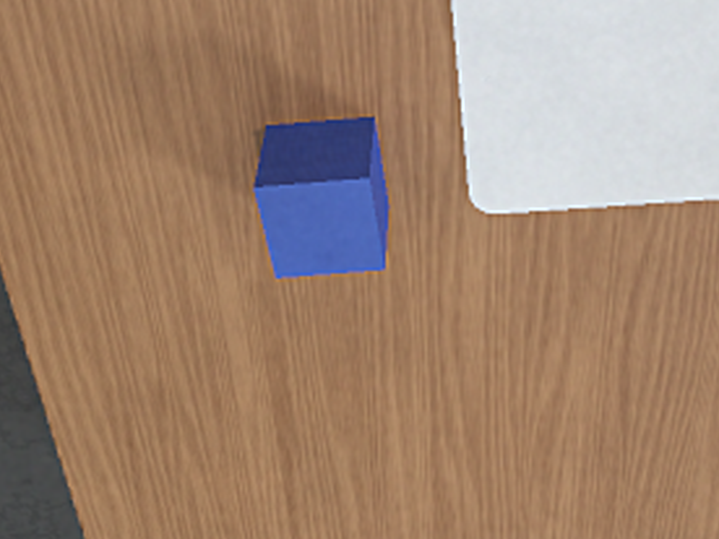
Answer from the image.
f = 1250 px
Prompt: Work out how far the cube at (324,196) is from the camera's viewpoint. Give it in centimetres. Use a full sentence.
Response: The cube at (324,196) lies at roughly 49.5 centimeters from the camera.

Prompt: Work out how far pixel (386,121) is from the camera's viewpoint. Give it in centimetres. Use a full sentence.
Response: Pixel (386,121) lies at roughly 52.5 centimeters from the camera.

Prompt: Work out how far pixel (379,436) is from the camera's viewpoint. Give it in centimetres. Use a full sentence.
Response: Pixel (379,436) lies at roughly 64.2 centimeters from the camera.

Prompt: Work out how far pixel (139,350) is from the camera's viewpoint. Give it in centimetres. Use a full sentence.
Response: Pixel (139,350) lies at roughly 61.4 centimeters from the camera.

Prompt: Work out how far pixel (574,529) is from the camera's viewpoint. Give it in centimetres. Use a full sentence.
Response: Pixel (574,529) lies at roughly 68.1 centimeters from the camera.

Prompt: How much is the distance from pixel (574,529) to the cube at (324,196)? Give it in centimetres. Use a full sentence.
Response: As the crow flies, pixel (574,529) to the cube at (324,196) is 28.7 centimeters.

Prompt: Could you tell me how far apart pixel (139,350) and pixel (379,436) really are? Give it in centimetres. Use a full sentence.
Response: The real-world distance between pixel (139,350) and pixel (379,436) is approximately 12.8 centimeters.

